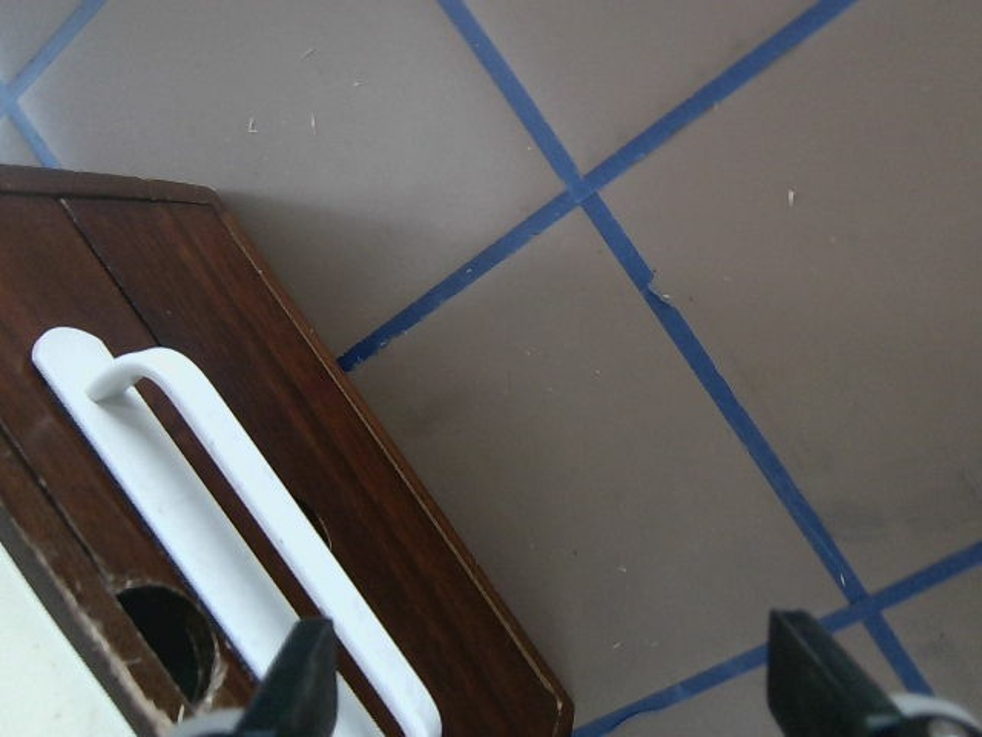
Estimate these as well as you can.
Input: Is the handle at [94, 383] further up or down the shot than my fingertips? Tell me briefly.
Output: The handle at [94, 383] is further up in the shot.
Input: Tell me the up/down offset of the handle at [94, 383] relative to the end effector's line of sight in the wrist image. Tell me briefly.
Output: A correction of 47 mm up.
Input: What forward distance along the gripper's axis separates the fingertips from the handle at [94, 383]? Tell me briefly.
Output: 67 mm more.
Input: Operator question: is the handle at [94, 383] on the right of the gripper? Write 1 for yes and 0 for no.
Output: 0
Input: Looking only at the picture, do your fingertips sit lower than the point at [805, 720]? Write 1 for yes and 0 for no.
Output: 0.
